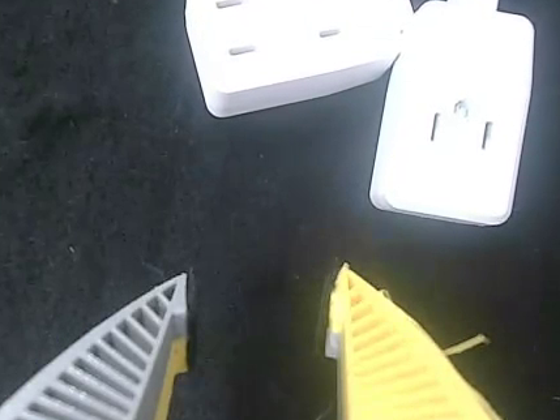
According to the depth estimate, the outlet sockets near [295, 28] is 5.4 in from the camera.
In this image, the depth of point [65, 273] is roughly 5.7 in.
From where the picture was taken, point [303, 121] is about 6.1 in away.
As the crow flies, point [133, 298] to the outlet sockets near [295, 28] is 3.0 in.
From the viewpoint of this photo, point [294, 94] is 5.6 in away.
